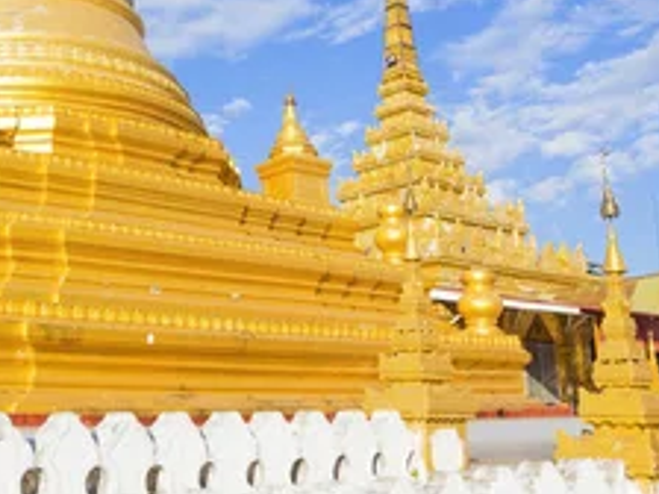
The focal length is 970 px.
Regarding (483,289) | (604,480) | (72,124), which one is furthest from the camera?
(483,289)

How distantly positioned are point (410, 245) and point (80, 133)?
6100 mm

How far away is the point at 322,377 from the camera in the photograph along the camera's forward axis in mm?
13586

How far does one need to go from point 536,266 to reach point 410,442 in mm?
24095

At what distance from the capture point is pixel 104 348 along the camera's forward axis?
11.3m

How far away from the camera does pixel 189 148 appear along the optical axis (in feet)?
50.4

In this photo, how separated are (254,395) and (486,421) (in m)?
3.40

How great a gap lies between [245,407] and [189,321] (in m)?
1.33

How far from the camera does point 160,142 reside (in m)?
14.9

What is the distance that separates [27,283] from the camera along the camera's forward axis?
11.7 meters

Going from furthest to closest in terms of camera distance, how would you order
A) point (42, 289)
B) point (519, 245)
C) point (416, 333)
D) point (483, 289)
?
1. point (519, 245)
2. point (483, 289)
3. point (42, 289)
4. point (416, 333)

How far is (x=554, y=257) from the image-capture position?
3323cm

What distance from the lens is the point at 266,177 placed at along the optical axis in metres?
17.6

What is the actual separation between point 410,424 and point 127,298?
15.7ft

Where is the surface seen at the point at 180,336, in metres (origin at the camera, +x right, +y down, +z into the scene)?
(-1.83, 1.09, 11.85)

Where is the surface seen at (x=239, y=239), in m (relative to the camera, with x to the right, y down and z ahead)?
(-1.34, -0.11, 14.30)

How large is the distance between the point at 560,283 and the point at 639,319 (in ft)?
20.8

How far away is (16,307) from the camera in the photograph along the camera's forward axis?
10661mm

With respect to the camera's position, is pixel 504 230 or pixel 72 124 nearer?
pixel 72 124

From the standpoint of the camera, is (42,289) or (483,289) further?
(483,289)

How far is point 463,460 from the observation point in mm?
9158

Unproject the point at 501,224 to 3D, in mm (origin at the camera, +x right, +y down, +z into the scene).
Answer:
(5561, -781, 33674)

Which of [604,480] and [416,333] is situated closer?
[604,480]
